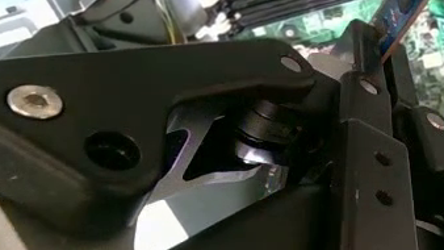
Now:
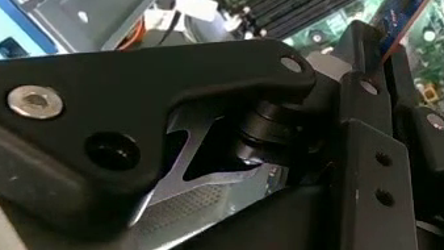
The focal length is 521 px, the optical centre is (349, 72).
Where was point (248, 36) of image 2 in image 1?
[223, 17]
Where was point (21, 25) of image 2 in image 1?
out of view
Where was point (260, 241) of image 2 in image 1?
on the gripper
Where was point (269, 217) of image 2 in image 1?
on the gripper
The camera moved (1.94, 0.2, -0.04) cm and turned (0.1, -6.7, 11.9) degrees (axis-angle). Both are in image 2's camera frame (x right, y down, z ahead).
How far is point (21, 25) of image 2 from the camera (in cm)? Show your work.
Match in image 1: out of view, so can't triangulate
Depth by eye ≈ 20.8 cm
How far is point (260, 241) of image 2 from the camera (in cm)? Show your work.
Match in image 1: it moves with the camera, so can't triangulate
Depth by eye ≈ 7.2 cm
